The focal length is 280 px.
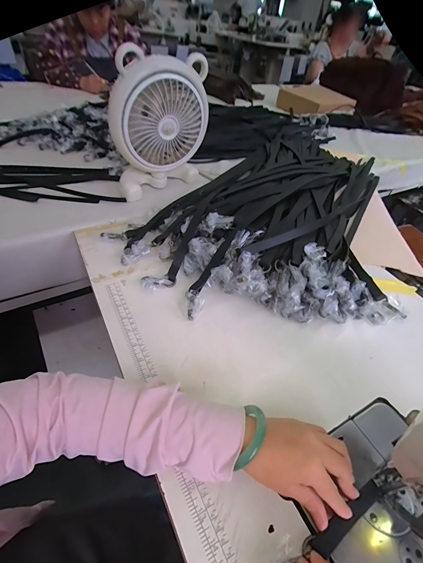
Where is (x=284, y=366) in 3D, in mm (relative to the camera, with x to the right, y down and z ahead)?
(103, 120, 392)

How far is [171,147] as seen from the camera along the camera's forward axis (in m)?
0.68

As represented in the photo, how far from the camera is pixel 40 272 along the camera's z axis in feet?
1.88

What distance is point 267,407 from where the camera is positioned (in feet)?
1.16

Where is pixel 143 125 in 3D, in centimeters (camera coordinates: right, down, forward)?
(-14.6, -33.7, 59.8)

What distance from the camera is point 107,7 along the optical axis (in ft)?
4.57

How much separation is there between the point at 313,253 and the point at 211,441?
0.33 metres

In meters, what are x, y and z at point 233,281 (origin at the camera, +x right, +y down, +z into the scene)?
(0.035, 0.000, 0.447)

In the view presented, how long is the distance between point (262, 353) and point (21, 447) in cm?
29.3

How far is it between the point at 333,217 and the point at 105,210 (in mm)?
499

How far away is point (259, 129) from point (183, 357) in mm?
1009

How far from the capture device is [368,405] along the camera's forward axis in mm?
362

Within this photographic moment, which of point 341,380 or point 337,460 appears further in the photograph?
point 341,380

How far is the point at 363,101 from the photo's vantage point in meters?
1.76

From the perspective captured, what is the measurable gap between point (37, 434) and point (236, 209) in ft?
1.41

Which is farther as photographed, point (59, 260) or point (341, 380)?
point (59, 260)

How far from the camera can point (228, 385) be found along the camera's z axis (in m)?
0.36

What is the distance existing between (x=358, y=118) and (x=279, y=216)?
1.25 metres

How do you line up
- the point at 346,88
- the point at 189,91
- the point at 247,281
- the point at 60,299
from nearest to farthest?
the point at 247,281 < the point at 189,91 < the point at 60,299 < the point at 346,88

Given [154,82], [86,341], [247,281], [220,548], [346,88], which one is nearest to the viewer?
[220,548]

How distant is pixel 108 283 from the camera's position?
1.515ft

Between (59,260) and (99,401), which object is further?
(59,260)

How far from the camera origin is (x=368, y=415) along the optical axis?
0.35m
